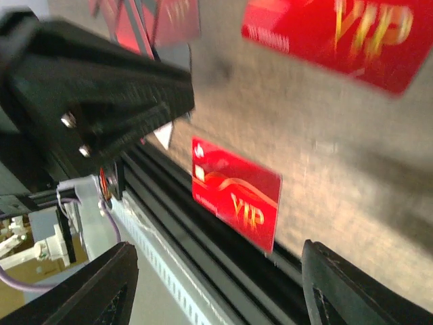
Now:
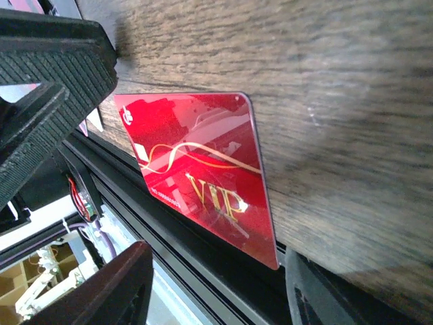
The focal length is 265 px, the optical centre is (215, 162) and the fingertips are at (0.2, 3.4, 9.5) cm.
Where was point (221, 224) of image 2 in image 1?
[245, 227]
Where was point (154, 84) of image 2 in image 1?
[228, 144]
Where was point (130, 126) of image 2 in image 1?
[199, 156]
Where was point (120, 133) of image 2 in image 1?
[184, 154]
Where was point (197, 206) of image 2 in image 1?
[232, 213]
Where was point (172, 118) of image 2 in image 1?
[234, 165]
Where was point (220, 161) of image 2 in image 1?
[257, 195]
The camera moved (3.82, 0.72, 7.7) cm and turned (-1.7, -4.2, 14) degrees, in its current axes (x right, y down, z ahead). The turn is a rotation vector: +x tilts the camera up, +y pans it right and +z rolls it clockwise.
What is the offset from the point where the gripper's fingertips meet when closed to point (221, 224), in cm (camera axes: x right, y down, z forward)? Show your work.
Match in image 1: (245, 227)
Lens distortion: small
Corrected for the turn = (245, 227) rotated by (1.7, 4.2, -14) degrees = (278, 208)
Parallax in x = 278 - 221 = 57 px
Pixels from centre = 278 - 215 = 63 px
Depth = (focal length × move right - pixels from centre × move ahead) / parallax = (265 × 3.82 - 63 × 7.7) / 57 = (1012.3 - 485.1) / 57 = 527.2 / 57 = 9.2 cm
Right of the camera = (x - centre x) × depth / focal length = (221 - 215) × 9.2 / 265 = 0.2 cm
Down from the camera = (y - centre y) × depth / focal length = (224 - 162) × 9.2 / 265 = 2.2 cm
From the fingertips = (right, down, depth) - fingertips = (0.2, 2.2, 9.2) - (0.2, 3.4, 9.5) = (0.0, -1.2, -0.3) cm
Between the fingers? maybe
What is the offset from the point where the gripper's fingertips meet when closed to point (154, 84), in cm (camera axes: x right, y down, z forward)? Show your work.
Match in image 1: (228, 144)
Lens distortion: small
Corrected for the turn = (228, 144) rotated by (1.7, 4.2, -14) degrees = (242, 131)
Parallax in x = 242 - 154 = 88 px
Pixels from centre = 242 - 215 = 27 px
Depth = (focal length × move right - pixels from centre × move ahead) / parallax = (265 × 3.82 - 27 × 7.7) / 88 = (1012.3 - 207.9) / 88 = 804.4 / 88 = 9.1 cm
Right of the camera = (x - centre x) × depth / focal length = (154 - 215) × 9.1 / 265 = -2.1 cm
Down from the camera = (y - centre y) × depth / focal length = (84 - 162) × 9.1 / 265 = -2.7 cm
From the fingertips = (right, down, depth) - fingertips = (-2.1, -2.7, 9.1) - (0.2, 3.4, 9.5) = (-2.3, -6.1, -0.4) cm
Between the fingers? no
